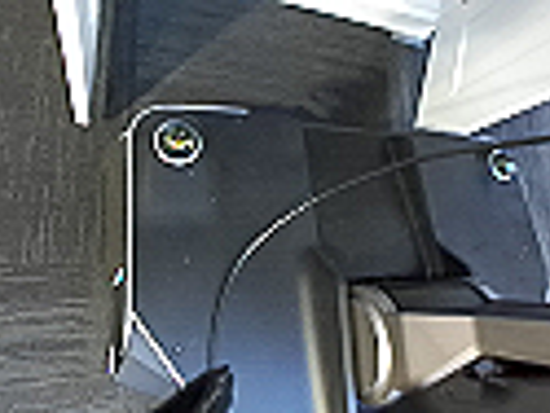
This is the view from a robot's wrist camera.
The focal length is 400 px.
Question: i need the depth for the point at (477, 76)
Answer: About 33 inches from the camera.

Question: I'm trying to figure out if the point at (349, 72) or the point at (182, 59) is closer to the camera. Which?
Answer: The point at (182, 59) is nearer.

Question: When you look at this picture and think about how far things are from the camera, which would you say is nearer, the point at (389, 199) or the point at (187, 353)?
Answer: The point at (187, 353), it seems.

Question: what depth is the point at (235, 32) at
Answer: Depth: 34 inches.

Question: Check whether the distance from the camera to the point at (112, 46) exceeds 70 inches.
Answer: Nope.

